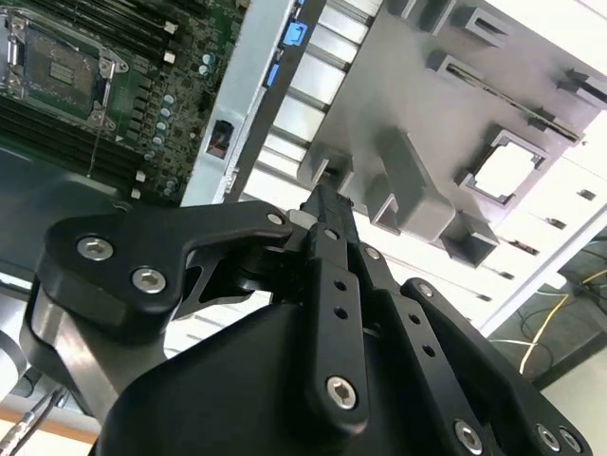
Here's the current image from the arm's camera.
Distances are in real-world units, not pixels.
What is the direct line distance between point column 100, row 364 and point column 35, row 24?
=> 34.9 centimeters.
Calculate the distance from point column 401, row 417 to point column 465, row 356.
=> 3.7 centimeters.
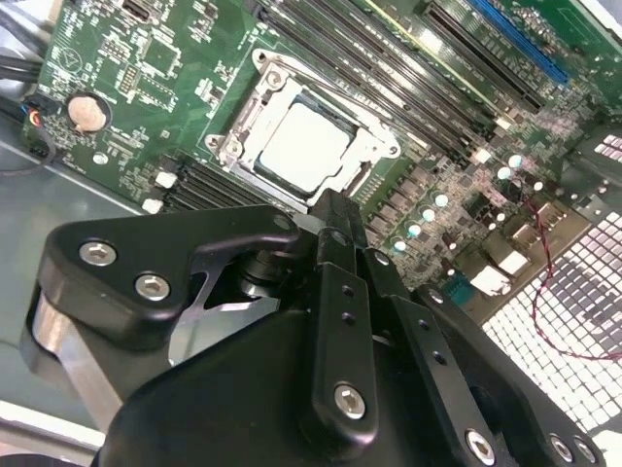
What is the direct line distance between point column 167, row 174 and point column 384, row 246?
=> 15.2 centimeters.
Calculate the distance from point column 489, row 153 to point column 327, row 83.
=> 10.3 centimeters.
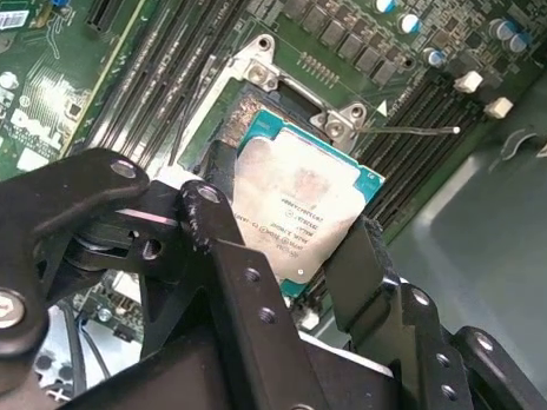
What is the direct line distance between point column 300, row 80 and point column 375, row 358?
=> 15.8 centimeters.
Calculate the distance from point column 328, row 124 to point column 309, row 233.
=> 9.9 centimeters.
